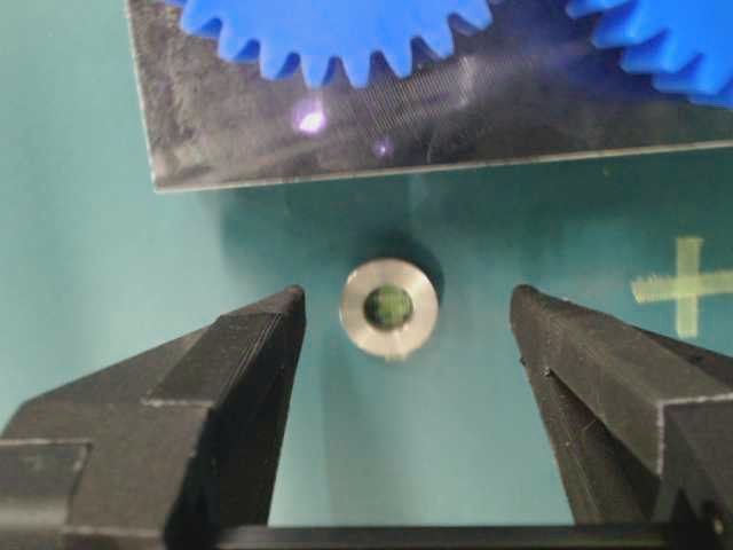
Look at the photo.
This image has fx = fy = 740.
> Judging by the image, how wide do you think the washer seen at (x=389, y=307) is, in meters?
0.024 m
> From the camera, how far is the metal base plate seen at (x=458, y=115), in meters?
0.148 m
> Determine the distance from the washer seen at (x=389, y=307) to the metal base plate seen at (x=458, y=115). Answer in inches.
2.1 in
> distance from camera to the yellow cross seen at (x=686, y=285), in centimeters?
18.0 cm
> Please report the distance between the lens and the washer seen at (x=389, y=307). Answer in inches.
7.2 in
